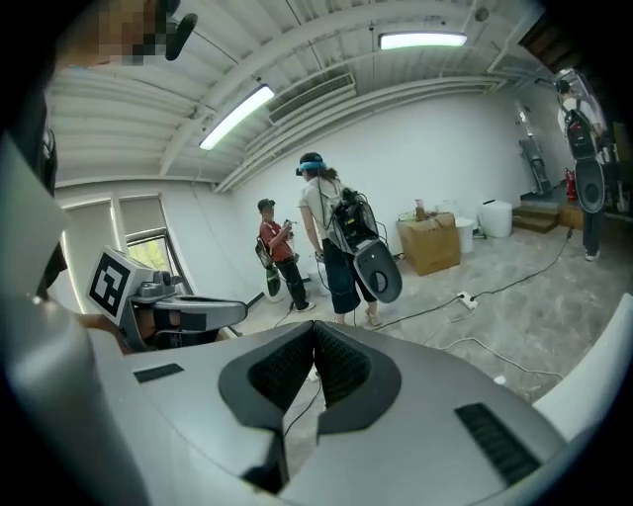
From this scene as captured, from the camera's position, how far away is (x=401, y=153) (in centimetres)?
195.2

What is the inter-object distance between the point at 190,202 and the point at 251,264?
1.76 m

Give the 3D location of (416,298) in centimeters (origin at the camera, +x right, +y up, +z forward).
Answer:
(100.2, -49.6, 130.2)

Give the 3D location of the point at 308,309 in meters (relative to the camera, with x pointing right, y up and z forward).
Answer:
(-0.125, -0.816, 1.942)

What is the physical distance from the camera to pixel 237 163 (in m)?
2.52

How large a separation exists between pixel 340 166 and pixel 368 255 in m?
1.89

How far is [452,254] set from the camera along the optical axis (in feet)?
4.69

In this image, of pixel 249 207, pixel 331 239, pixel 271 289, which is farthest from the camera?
pixel 249 207

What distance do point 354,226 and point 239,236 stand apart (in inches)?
110.85

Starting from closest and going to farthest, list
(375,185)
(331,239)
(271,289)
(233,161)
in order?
(331,239), (271,289), (375,185), (233,161)

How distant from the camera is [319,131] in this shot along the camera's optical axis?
7.033ft

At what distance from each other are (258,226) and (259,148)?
5.123 ft

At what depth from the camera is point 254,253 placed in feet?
10.43

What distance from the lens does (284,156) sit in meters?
2.49

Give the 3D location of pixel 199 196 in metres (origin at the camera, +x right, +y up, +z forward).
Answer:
(-2.279, 1.038, 2.354)

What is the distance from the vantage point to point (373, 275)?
107.9 cm

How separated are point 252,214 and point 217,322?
3.29m

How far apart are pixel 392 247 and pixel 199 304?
104.65 inches

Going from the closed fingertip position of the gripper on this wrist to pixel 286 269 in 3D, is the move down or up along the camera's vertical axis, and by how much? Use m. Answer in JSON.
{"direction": "down", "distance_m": 0.187}

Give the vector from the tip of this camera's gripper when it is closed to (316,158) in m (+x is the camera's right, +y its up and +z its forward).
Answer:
(0.004, 0.761, 0.946)

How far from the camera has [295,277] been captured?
183.6cm

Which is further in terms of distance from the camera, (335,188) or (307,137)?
(307,137)

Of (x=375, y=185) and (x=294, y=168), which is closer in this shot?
(x=375, y=185)

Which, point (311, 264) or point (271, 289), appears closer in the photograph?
point (271, 289)

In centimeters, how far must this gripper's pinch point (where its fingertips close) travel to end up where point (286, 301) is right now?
253.3

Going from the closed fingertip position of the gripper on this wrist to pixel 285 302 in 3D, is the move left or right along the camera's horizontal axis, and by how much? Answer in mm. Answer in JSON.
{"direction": "left", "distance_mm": 533}

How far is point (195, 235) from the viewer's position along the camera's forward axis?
215.9 centimetres
